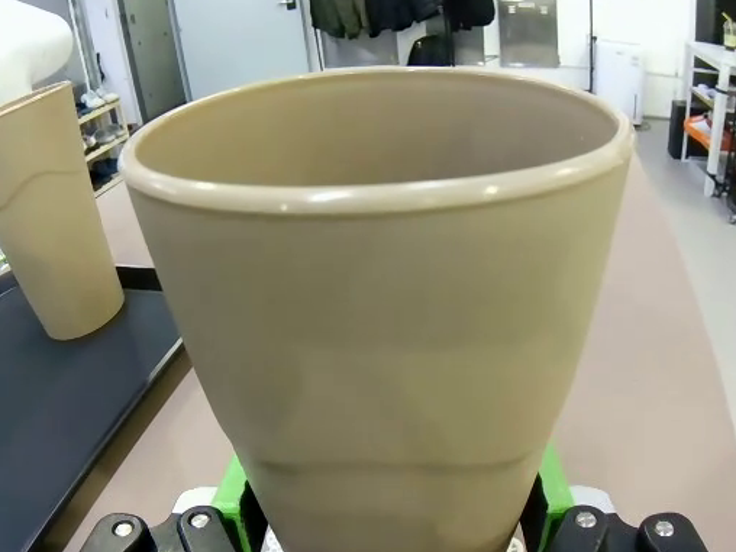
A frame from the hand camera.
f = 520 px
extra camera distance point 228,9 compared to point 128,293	132.3 inches
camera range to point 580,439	8.1 inches
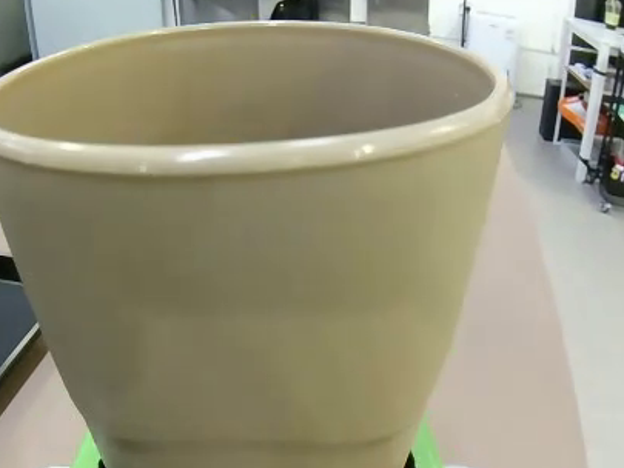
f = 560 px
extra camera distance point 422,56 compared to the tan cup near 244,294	1.3 inches
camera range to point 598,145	96.4 inches
